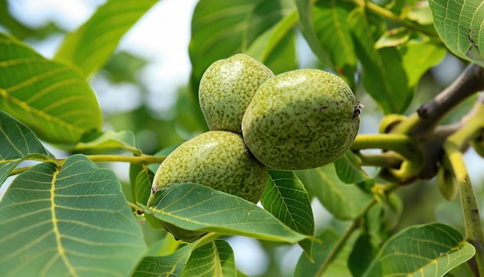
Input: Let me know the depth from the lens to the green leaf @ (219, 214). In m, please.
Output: 0.341m
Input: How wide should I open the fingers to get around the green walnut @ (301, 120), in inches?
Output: 1.6in
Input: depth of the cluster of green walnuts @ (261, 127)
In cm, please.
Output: 36.4cm
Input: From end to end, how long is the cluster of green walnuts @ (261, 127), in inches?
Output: 3.6in
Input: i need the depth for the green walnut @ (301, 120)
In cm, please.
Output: 35.8cm
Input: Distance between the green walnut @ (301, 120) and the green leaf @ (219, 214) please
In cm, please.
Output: 5.3cm
